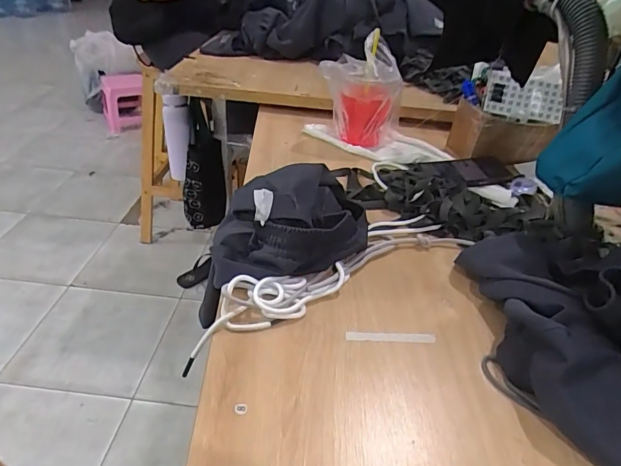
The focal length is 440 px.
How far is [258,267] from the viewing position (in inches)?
20.70

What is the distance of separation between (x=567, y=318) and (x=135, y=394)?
115.5 centimetres

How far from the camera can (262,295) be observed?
0.52 meters

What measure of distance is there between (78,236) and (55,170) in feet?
2.35

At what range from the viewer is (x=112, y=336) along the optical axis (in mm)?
1444

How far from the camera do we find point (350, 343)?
480mm

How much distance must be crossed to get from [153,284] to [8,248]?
2.158 feet

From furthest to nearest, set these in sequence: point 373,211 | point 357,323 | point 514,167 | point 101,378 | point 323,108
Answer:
point 101,378
point 323,108
point 514,167
point 373,211
point 357,323

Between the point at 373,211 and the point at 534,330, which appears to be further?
the point at 373,211

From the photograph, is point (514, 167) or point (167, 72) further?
point (167, 72)

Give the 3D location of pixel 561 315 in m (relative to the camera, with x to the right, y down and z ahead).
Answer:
(0.249, 0.082, 0.441)

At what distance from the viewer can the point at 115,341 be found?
4.666ft

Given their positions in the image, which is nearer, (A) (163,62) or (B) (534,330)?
(B) (534,330)

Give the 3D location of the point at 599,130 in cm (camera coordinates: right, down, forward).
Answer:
(32.1, -11.4, 49.3)

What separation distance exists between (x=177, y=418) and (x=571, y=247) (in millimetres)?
1083

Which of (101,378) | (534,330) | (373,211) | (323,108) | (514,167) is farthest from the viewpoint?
(101,378)

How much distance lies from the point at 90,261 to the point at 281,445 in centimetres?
154.6

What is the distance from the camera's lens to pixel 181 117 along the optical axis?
125.9cm

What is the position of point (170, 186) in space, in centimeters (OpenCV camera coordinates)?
(-52.7, -17.4, 166.8)

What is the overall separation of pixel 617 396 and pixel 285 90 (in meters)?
0.82

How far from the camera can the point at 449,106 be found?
0.96 metres

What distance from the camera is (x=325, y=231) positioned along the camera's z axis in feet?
1.73

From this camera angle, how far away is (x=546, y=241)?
1.921 feet
